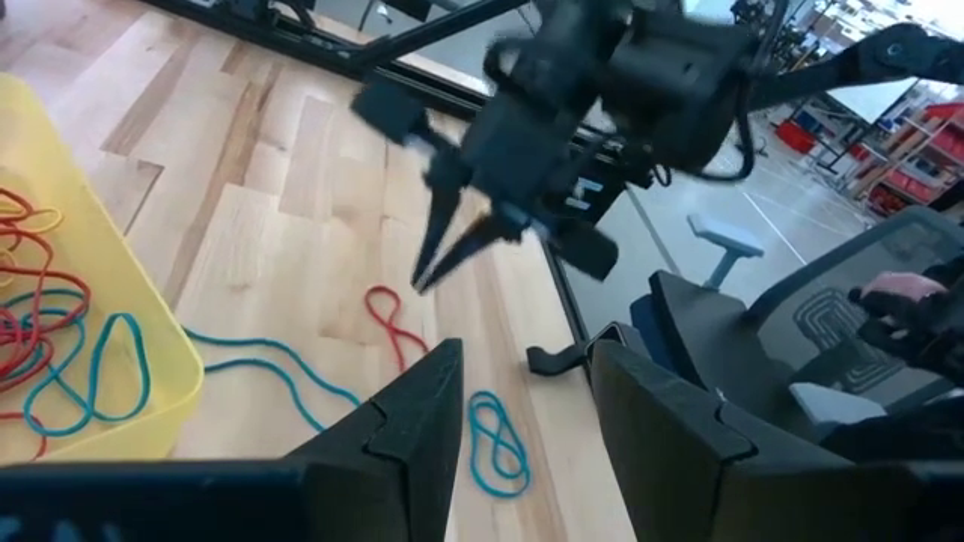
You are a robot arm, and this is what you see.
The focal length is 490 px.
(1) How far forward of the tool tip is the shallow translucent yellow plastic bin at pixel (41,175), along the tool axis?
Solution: 20.3 centimeters.
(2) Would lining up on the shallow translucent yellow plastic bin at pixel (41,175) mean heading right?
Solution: No.
